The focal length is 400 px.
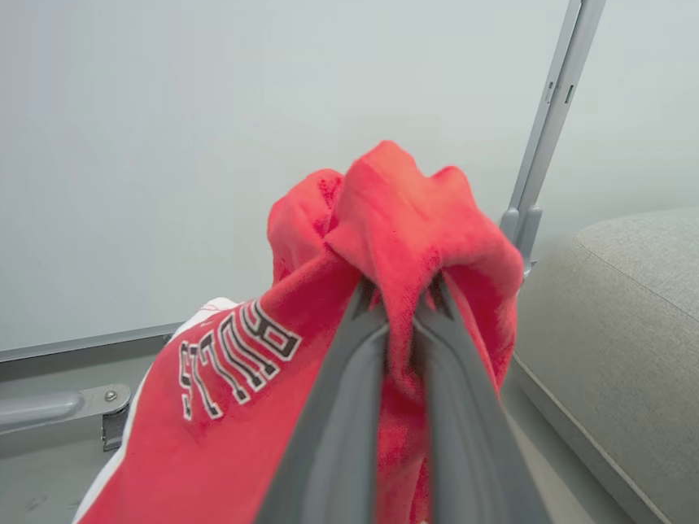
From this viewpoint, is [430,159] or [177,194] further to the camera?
[430,159]

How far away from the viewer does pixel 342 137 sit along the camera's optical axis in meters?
0.608

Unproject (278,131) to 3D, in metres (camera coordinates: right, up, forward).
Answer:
(-0.098, 0.187, 0.570)

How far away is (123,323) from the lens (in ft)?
2.165

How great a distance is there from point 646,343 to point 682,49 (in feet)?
2.407

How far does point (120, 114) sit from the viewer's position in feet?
1.623

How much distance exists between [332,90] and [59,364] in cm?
63.2

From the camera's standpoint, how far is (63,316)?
2.031ft

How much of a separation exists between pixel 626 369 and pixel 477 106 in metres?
0.465

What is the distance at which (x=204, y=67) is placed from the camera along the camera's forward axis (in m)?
0.493

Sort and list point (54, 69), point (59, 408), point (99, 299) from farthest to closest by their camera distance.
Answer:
point (99, 299)
point (59, 408)
point (54, 69)

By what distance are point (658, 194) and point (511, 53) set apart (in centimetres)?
71.1

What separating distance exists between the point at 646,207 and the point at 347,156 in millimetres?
910

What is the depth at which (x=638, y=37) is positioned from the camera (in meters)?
0.689

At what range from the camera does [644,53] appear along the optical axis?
0.716 metres

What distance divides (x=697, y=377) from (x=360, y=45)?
57.4cm

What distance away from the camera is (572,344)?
519mm

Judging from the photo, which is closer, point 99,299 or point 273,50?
point 273,50

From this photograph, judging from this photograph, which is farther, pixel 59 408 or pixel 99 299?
pixel 99 299

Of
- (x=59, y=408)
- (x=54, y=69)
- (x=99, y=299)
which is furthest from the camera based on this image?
(x=99, y=299)

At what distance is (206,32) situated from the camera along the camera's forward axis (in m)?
0.471

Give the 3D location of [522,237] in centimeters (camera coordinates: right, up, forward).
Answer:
(39.6, 5.5, 87.4)

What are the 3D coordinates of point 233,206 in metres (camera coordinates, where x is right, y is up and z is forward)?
(-0.170, 0.085, 0.611)
